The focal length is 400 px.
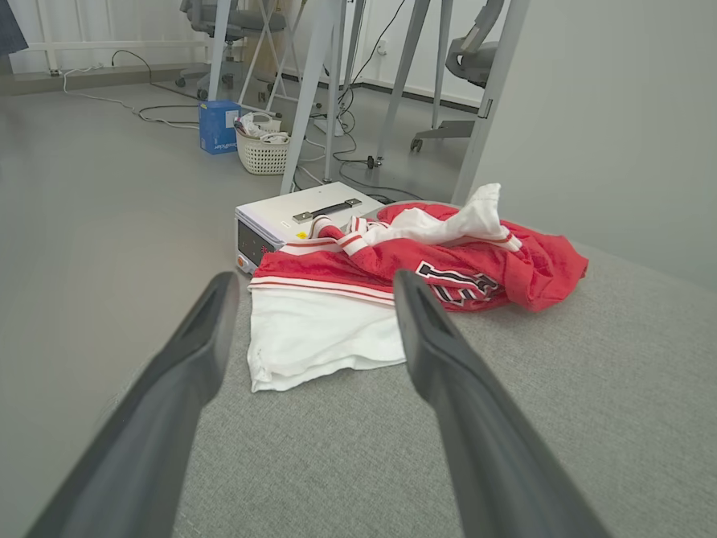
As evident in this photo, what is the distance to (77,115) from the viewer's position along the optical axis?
1.839 m

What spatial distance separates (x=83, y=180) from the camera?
1244 mm

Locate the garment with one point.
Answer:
(428, 271)

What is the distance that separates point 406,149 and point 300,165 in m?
0.623

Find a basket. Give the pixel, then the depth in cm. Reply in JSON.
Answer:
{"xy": [262, 152], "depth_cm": 137.5}

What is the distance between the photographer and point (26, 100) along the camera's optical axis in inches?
79.94

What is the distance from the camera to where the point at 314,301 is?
1.069 feet

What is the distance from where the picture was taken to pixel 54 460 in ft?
1.701

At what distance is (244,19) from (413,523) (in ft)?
8.352

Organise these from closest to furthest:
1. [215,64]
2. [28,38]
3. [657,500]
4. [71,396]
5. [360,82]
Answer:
1. [657,500]
2. [71,396]
3. [215,64]
4. [28,38]
5. [360,82]

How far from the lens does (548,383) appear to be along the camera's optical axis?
290 mm

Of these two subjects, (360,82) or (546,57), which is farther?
(360,82)

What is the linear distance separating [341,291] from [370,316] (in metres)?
0.037

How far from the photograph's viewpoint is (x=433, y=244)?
1.117ft

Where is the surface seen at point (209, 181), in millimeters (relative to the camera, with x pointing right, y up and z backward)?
(-541, 321, -1358)

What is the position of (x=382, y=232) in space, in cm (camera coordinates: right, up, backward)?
(2.1, 3.5, -37.2)

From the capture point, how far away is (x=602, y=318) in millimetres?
359

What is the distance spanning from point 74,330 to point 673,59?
108.8cm

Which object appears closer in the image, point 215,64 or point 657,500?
point 657,500
